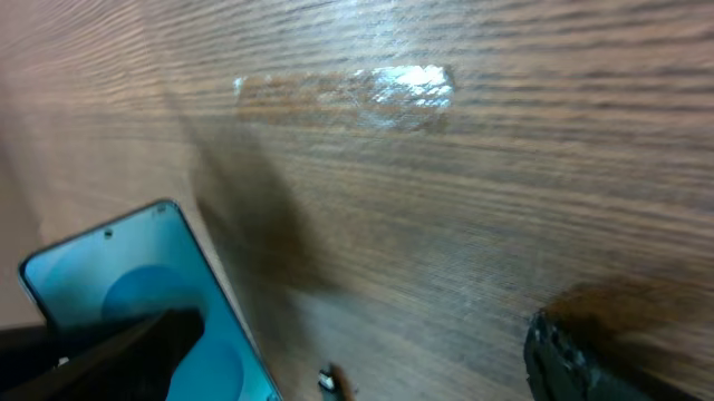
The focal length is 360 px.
Seen from the camera, the phone seen at <127, 271> lies at a depth of 6 inches.
The left/right displacement of the phone seen at <127, 271> relative to the tool tip is 4 inches left.
